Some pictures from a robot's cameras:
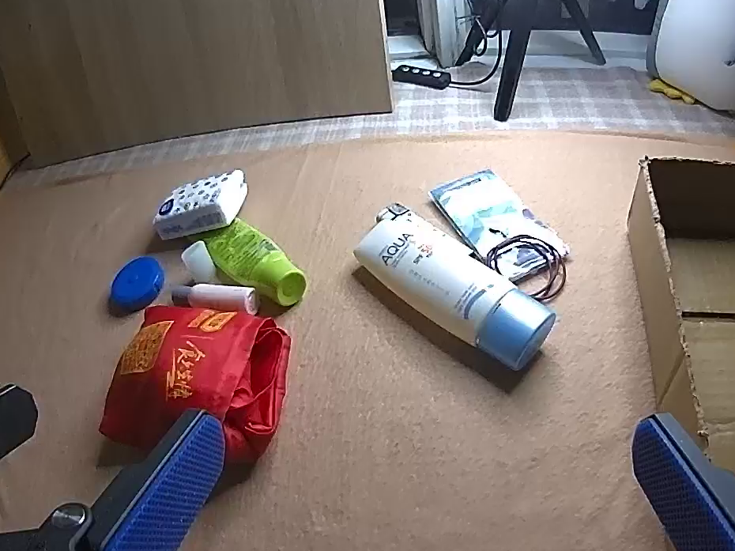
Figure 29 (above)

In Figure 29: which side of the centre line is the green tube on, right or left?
left

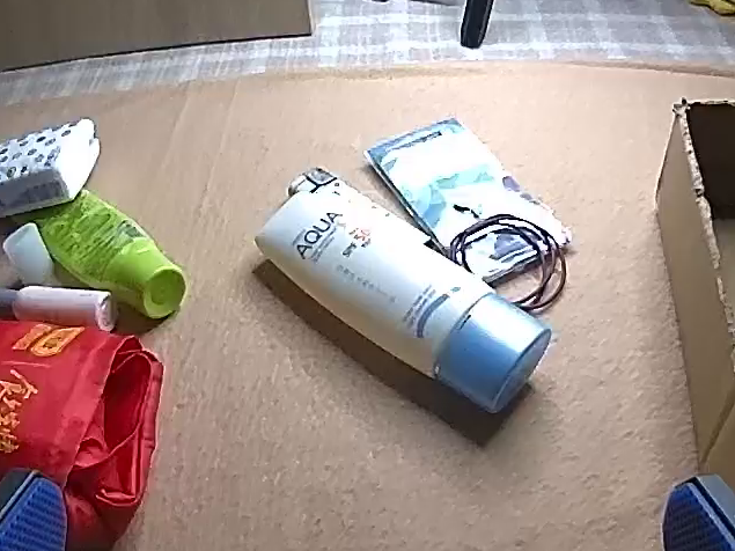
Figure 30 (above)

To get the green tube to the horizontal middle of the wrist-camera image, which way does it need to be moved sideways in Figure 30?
right

